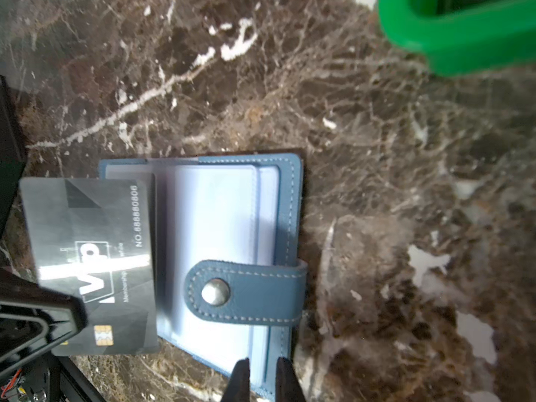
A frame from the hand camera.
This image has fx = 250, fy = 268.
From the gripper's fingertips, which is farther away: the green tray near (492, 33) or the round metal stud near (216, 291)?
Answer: the green tray
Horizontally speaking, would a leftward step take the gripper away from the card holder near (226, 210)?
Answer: no
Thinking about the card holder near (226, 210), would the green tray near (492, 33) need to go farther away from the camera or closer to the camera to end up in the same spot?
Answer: farther
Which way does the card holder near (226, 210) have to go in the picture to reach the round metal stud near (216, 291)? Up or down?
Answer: down
